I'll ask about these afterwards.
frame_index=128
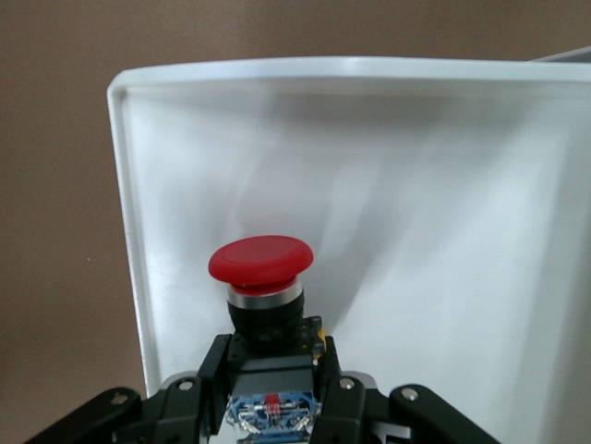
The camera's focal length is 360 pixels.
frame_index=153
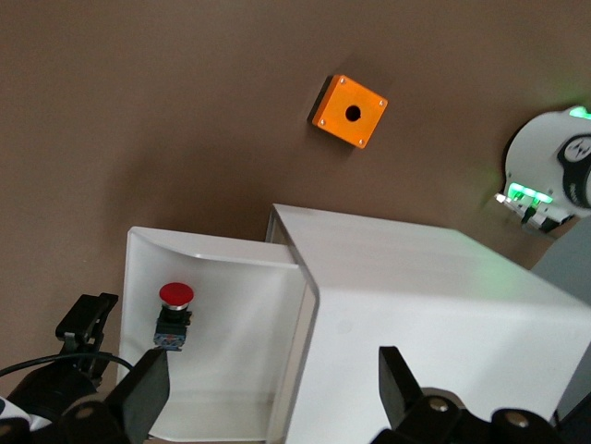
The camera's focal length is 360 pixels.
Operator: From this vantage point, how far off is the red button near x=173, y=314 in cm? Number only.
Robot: 41.3
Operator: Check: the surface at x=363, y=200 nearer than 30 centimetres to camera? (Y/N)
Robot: N
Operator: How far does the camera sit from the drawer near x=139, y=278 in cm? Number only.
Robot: 40.9
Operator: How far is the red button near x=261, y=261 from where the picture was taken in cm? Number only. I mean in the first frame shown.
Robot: 12.7
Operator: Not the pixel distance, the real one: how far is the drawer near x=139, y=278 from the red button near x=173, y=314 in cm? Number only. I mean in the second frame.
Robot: 5.6
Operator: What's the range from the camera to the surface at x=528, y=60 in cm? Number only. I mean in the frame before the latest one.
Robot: 30.4
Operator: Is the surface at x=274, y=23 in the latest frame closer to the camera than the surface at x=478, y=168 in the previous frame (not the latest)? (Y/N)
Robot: N
